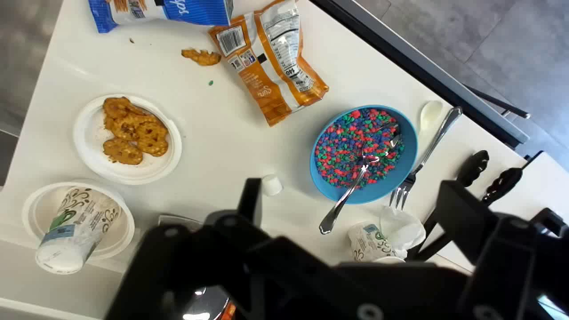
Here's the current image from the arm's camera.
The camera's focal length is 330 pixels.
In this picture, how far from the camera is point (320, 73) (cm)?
Approximately 49.9 cm.
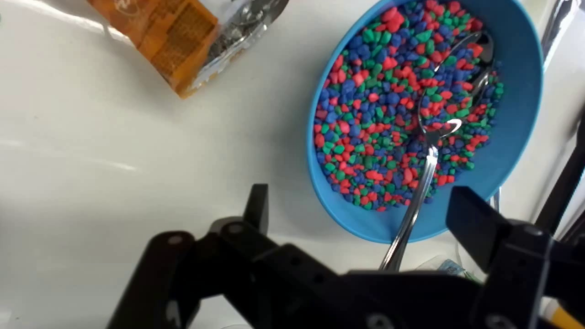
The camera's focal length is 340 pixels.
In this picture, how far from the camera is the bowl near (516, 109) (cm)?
Approximately 24.4 cm.
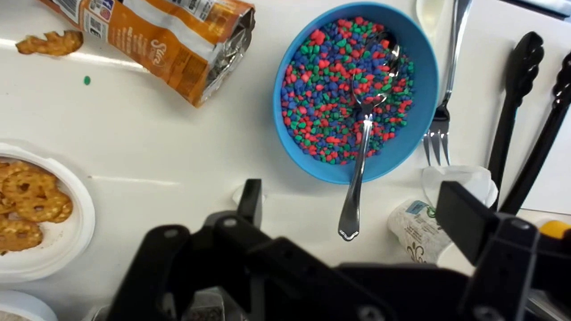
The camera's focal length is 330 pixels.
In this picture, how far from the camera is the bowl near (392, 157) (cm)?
Approximately 35.8 cm.
